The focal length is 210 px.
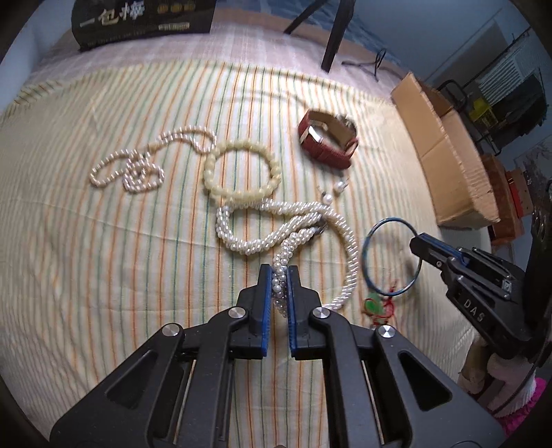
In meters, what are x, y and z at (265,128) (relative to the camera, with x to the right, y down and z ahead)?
(-0.010, -0.080, 0.177)

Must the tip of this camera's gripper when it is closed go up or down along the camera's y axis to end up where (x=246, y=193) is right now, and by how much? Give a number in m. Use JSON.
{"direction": "up", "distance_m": 0.052}

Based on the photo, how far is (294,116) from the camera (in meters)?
0.194

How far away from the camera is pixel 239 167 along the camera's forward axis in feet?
0.518

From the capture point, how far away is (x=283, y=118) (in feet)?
0.617

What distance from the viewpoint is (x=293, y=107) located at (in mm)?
199

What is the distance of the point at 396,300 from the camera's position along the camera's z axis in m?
0.167

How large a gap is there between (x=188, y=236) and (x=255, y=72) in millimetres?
194

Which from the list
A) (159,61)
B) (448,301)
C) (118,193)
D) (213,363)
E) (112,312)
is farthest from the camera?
(448,301)

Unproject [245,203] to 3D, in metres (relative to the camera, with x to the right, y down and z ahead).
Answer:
(-0.022, -0.010, 0.148)

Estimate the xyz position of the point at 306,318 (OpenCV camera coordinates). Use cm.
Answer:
(1.2, 4.0, 7.8)

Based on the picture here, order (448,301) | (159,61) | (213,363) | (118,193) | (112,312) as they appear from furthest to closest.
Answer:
(448,301)
(159,61)
(118,193)
(112,312)
(213,363)

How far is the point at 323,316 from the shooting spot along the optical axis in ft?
0.245

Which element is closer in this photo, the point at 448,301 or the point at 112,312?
the point at 112,312

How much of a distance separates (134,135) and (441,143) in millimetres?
342

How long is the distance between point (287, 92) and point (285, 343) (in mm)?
234

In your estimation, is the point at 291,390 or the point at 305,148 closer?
the point at 291,390

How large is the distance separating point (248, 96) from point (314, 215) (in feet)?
0.436

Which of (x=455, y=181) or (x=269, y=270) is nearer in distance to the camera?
(x=269, y=270)

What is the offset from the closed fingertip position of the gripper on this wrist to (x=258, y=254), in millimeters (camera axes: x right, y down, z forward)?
(-12, -10, 12)

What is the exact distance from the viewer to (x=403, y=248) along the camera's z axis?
0.187 m

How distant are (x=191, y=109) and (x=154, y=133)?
0.040m

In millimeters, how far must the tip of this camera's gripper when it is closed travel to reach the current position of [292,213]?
48

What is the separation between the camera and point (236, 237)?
0.458 ft

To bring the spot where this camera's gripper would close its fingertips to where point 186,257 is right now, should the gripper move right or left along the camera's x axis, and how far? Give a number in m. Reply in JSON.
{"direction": "left", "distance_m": 0.058}

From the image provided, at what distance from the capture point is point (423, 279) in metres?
0.186

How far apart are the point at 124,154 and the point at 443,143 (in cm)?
34.7
